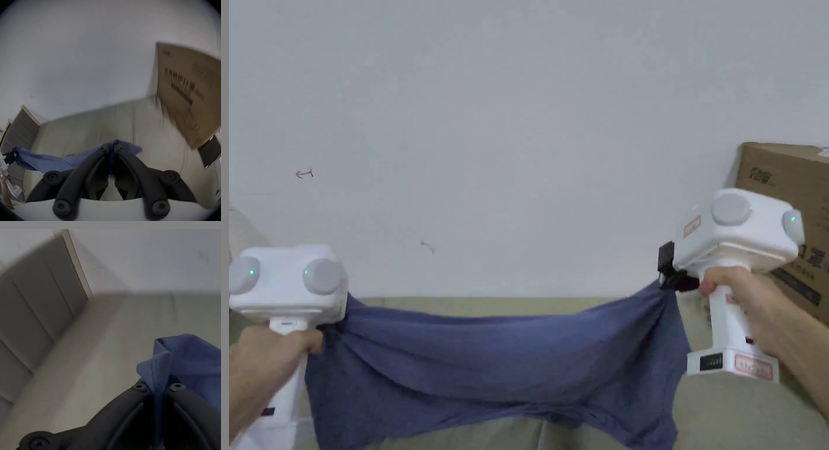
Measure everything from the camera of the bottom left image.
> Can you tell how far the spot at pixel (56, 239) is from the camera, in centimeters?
62.7 centimeters
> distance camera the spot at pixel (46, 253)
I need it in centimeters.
59.6 centimeters
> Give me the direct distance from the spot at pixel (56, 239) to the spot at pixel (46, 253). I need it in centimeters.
9.2 centimeters
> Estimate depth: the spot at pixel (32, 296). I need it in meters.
0.581 meters
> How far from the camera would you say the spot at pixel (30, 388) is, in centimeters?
57.3 centimeters
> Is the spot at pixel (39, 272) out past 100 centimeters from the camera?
No
